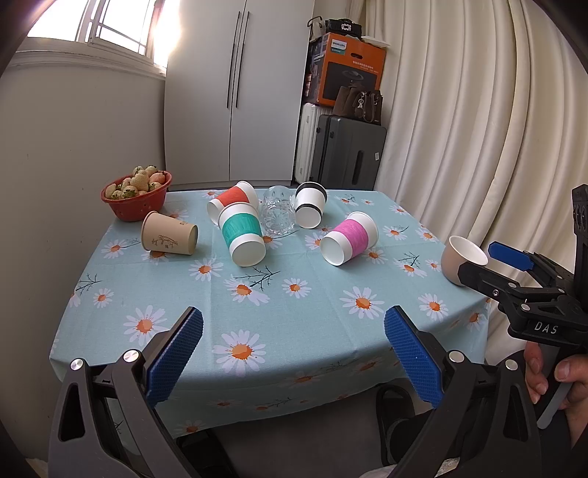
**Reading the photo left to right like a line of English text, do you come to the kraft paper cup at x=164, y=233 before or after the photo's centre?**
Before.

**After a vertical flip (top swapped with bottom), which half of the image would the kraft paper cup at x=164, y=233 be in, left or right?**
Left.

